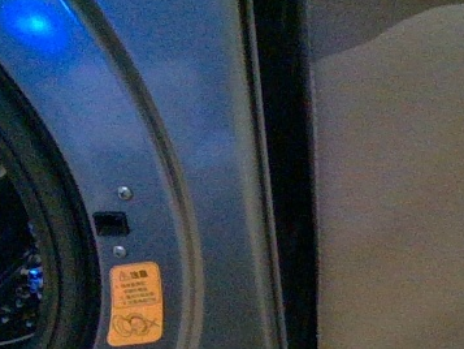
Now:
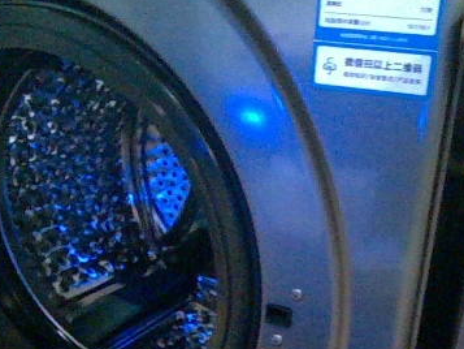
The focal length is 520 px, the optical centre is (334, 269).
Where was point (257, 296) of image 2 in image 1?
[81, 210]
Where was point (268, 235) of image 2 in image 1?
[65, 130]
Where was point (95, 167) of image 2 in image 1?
out of view
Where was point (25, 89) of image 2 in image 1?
out of view
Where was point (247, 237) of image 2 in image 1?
[42, 141]
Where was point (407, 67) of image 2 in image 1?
out of view
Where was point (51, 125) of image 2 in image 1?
out of view
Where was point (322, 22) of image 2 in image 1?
out of view
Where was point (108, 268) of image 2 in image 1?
out of view
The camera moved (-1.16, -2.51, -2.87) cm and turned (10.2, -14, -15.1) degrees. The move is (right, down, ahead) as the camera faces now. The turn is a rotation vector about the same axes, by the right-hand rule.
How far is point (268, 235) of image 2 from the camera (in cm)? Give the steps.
Match in image 1: (65, 130)
Lens distortion: small
Corrected for the turn = (65, 130) rotated by (-10.2, 14, 15.1) degrees = (244, 190)
Shift in y = 190 − 235 = -45 px
Pixels from centre = 190 − 269 = -79 px
Depth = (focal length × move down − pixels from centre × move ahead) / shift = (520 × (-2.51) − (-79) × (-2.87)) / (-45) = (-1305.2 − 226.73) / (-45) = -1531.93 / (-45) = 34.0 cm
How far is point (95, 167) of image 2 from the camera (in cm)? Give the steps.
Match in image 1: out of view, so can't triangulate
Depth by eye ≈ 79.6 cm
